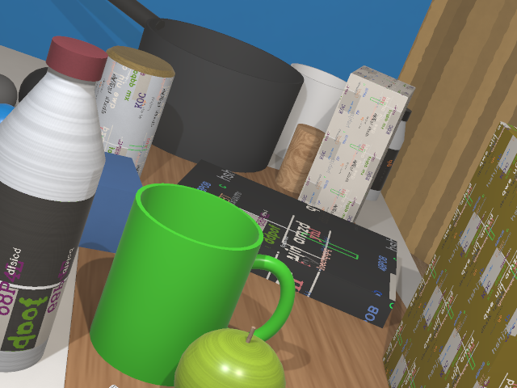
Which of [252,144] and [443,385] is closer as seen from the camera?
[443,385]

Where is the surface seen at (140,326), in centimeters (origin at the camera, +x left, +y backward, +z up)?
(7.2, -48.7, -8.1)

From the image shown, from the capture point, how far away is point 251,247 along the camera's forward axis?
488mm

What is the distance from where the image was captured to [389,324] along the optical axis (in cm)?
70.4

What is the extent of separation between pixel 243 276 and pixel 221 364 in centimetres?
6.7

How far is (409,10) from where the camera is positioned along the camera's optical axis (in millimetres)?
1177

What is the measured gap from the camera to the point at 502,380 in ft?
1.495

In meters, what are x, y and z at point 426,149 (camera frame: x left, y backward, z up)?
(-0.721, -3.434, 0.193)

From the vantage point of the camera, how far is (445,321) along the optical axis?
0.540 meters

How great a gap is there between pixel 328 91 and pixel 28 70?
1.230 feet

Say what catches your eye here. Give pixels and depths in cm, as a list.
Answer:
- pot (217, 95): 87.4 cm
- box (356, 142): 82.7 cm

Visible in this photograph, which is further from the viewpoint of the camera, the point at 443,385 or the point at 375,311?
the point at 375,311

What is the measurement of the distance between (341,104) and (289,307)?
1.132 ft

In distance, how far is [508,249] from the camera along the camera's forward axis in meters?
0.484

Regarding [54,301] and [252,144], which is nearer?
[54,301]

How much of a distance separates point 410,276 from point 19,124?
1.697ft

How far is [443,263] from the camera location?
1.911 feet

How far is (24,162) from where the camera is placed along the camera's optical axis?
1.355 ft
